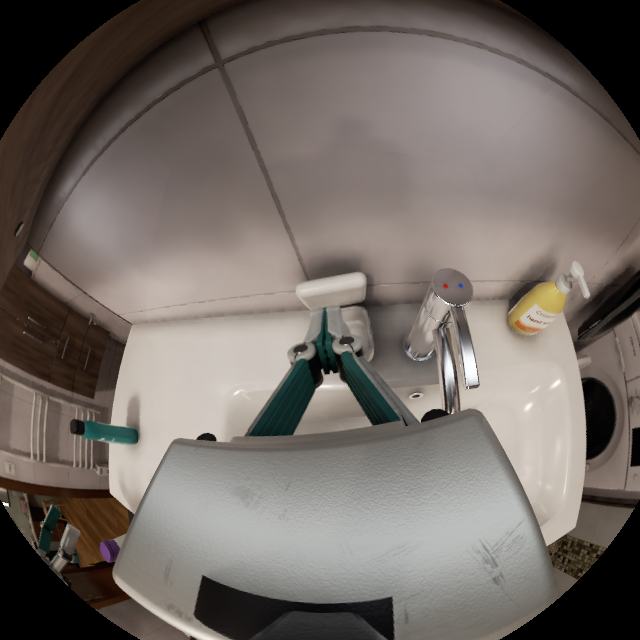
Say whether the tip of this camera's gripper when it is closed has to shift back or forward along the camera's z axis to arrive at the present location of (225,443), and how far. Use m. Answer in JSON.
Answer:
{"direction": "back", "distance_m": 0.119}

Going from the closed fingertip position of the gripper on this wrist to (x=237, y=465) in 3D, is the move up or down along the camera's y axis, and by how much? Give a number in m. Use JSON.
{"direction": "down", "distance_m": 0.031}

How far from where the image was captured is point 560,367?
0.225 m

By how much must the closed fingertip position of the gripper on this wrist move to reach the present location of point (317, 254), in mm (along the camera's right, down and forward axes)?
(-9, -85, 84)

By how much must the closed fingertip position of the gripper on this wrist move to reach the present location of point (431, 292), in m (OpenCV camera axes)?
(0.095, -0.031, 0.010)

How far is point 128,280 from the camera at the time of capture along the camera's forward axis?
0.295 metres

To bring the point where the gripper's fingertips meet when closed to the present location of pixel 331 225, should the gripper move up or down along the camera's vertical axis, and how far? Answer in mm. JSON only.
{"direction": "up", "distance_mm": 104}

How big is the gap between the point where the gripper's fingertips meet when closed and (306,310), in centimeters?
21.1

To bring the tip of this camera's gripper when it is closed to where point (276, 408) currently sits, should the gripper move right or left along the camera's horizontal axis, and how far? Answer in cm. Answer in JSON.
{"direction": "left", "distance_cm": 2.5}

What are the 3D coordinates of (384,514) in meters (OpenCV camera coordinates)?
(0.012, 0.036, 0.029)

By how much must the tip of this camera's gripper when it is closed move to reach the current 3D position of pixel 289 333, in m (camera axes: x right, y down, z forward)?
(-0.057, 0.016, 0.195)

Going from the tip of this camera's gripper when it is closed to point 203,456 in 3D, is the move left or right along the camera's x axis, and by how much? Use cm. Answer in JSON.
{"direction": "left", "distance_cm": 3.9}

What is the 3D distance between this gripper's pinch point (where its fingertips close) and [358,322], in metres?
0.183

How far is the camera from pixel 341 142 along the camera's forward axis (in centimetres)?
13.3

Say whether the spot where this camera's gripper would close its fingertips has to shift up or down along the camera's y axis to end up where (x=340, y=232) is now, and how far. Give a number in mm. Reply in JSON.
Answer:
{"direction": "up", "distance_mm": 100}

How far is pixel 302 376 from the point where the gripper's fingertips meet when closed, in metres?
0.066

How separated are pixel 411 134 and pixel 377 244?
0.431 feet

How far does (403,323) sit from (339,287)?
5.85 inches

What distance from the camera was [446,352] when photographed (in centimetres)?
19.4

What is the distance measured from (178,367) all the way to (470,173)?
543mm
